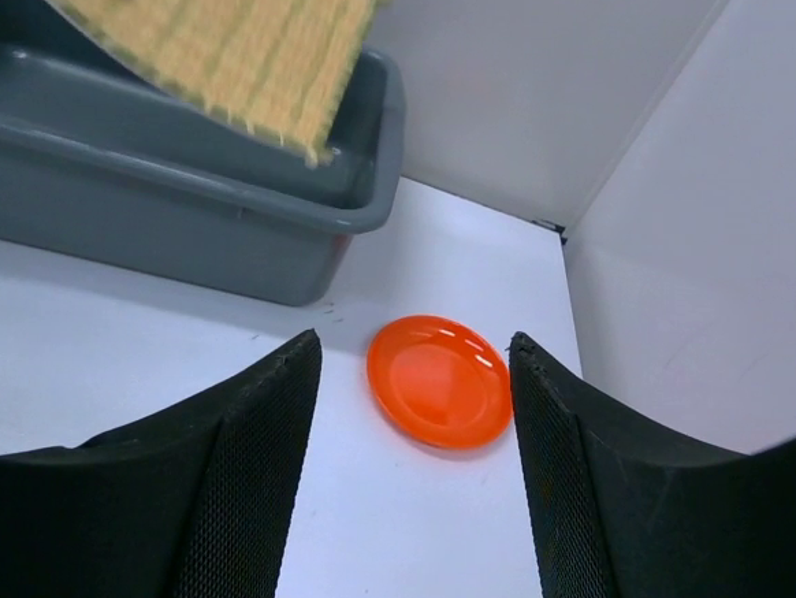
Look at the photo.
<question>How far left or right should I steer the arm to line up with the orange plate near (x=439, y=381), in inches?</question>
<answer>right 0.4in</answer>
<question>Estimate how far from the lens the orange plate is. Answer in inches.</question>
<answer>20.5in</answer>
